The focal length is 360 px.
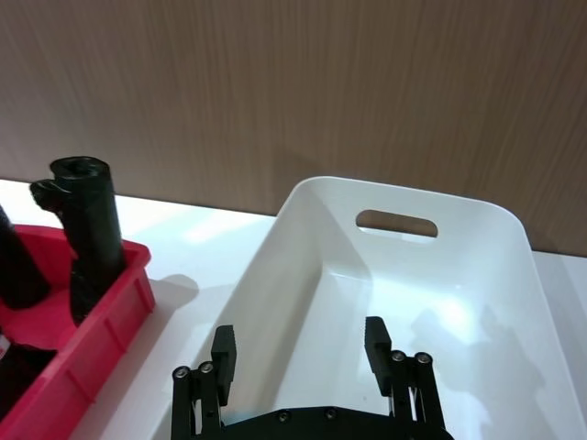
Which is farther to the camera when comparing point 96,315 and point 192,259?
point 192,259

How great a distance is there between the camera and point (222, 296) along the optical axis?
1.253 ft

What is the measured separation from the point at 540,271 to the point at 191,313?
0.38 metres

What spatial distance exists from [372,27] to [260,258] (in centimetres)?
23.0

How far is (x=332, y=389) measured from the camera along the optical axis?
302 mm

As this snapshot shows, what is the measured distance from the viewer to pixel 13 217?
0.48 metres

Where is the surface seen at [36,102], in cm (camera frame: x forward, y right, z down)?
(46.4, -33.1, -15.4)

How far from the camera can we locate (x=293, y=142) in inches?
16.29

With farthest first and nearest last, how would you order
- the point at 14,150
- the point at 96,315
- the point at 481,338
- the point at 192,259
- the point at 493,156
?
the point at 14,150 → the point at 192,259 → the point at 493,156 → the point at 481,338 → the point at 96,315

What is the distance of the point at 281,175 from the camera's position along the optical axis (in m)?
0.45

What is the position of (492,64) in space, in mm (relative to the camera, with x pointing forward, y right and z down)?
(315, 176, -138)

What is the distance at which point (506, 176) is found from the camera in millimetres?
376

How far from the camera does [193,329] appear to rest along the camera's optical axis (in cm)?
35.0

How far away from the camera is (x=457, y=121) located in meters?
0.35

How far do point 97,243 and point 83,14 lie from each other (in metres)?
0.26

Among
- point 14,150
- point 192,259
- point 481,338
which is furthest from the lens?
point 14,150

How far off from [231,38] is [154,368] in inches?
12.65

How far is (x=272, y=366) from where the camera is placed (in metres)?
0.32

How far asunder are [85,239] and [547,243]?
18.75 inches

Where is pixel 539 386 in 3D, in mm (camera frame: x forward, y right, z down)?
(214, 148, 99)

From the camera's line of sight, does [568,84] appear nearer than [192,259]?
Yes

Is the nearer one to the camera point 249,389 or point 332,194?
point 249,389

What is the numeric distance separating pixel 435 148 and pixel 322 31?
0.16 m
